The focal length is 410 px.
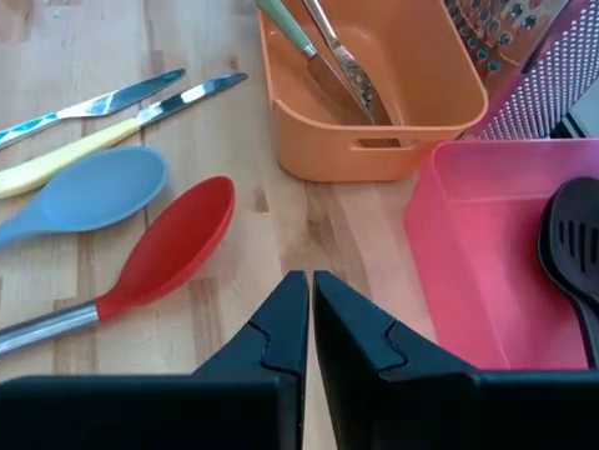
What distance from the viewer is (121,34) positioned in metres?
0.36

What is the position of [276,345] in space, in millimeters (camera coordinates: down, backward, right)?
(20, -67, -4)

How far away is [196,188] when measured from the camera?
0.861ft

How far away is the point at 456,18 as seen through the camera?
32.1cm

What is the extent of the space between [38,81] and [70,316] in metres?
0.21

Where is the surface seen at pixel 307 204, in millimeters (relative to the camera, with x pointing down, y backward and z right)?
(-16, -308, 6)

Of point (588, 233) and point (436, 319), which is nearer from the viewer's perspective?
point (436, 319)

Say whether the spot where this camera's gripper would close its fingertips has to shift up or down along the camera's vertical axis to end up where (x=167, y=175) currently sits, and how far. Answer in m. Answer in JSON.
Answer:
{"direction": "up", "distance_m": 0.055}

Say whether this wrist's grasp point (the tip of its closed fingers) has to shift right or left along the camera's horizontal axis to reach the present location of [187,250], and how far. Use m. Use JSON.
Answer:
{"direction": "left", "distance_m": 0.068}

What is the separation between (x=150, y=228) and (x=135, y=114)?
112 mm

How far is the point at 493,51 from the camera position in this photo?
0.29 metres

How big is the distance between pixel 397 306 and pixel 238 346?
23.2 centimetres

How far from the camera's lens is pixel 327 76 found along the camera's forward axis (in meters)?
0.33

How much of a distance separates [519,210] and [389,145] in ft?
0.44

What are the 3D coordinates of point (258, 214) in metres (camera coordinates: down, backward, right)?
(-0.008, -0.296, -0.030)

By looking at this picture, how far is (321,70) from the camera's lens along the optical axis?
1.071ft

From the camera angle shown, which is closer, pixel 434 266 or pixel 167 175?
pixel 434 266

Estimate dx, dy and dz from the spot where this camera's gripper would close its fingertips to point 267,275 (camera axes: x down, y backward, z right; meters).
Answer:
(0.016, -0.166, -0.027)

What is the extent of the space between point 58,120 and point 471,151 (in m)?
0.30

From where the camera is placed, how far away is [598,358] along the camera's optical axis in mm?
246

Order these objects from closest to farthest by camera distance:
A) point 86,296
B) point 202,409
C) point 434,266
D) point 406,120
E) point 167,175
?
point 202,409 < point 86,296 < point 434,266 < point 167,175 < point 406,120

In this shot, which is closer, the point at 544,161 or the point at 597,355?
the point at 597,355

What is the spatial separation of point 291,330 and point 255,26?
1.268 ft

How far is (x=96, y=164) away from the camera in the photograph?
10.78 inches

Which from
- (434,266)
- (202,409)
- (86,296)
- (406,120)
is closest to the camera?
(202,409)

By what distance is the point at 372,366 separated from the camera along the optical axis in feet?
0.21

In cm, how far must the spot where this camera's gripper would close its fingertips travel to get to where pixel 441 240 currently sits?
17.1
